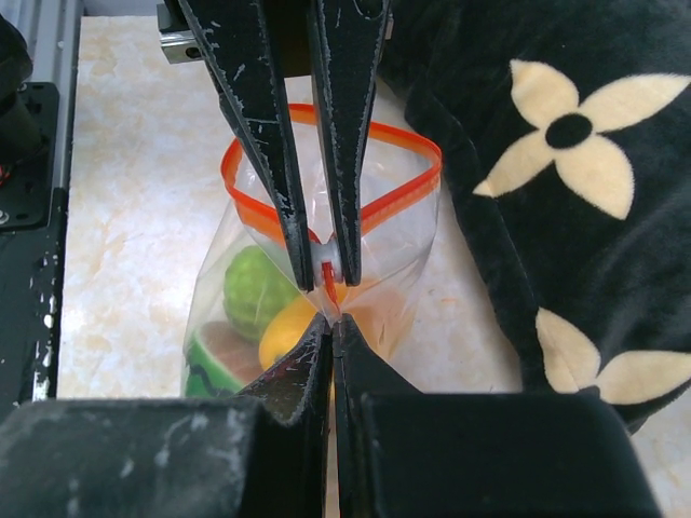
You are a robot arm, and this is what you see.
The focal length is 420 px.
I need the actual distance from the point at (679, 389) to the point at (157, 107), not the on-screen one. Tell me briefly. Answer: Best guess: 57.7 centimetres.
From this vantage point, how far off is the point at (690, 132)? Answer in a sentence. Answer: The depth is 31.5 centimetres.
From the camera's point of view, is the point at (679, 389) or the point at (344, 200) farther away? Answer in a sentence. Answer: The point at (679, 389) is further.
